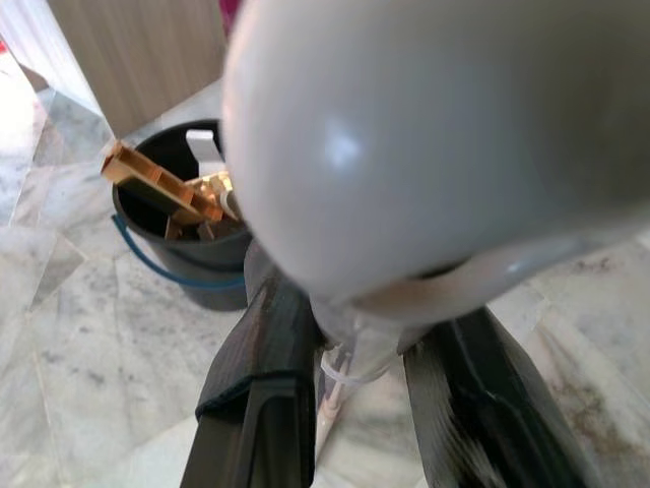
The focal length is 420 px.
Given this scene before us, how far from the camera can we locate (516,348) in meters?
0.072

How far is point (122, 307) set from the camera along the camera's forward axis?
0.859 meters

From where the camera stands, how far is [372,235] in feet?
0.208

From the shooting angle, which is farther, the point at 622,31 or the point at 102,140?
the point at 102,140

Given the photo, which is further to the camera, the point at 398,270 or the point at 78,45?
the point at 78,45

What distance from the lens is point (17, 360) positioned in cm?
79.2

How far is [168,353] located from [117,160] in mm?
379

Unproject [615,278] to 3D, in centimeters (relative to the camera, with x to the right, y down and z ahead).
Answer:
(65.2, 7.8, 93.0)

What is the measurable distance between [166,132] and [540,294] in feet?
2.750

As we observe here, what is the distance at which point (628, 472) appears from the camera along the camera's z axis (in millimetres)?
703

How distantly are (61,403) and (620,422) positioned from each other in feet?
3.327

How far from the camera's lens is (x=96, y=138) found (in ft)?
3.857

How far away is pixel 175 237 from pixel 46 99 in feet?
3.053

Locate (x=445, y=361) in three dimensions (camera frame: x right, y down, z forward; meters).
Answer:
(0.020, 0.020, 0.071)

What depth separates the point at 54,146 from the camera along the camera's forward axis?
3.784 feet

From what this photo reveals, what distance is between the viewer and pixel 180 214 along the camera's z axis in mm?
721

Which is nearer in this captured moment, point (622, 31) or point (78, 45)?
point (622, 31)
